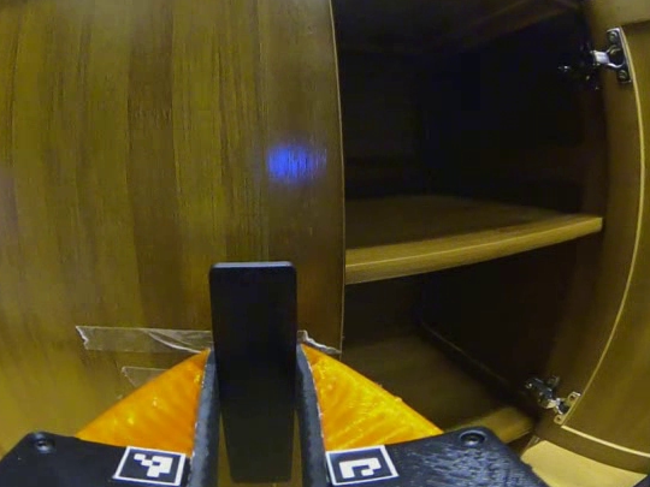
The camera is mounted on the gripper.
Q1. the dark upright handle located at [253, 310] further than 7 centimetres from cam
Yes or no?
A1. Yes.

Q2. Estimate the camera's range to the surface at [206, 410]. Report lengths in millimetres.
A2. 105

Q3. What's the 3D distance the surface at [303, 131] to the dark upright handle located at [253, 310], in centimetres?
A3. 8.4

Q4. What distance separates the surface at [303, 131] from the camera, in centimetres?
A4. 15.2

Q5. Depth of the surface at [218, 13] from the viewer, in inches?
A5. 5.1

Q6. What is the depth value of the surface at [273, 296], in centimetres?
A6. 14.3

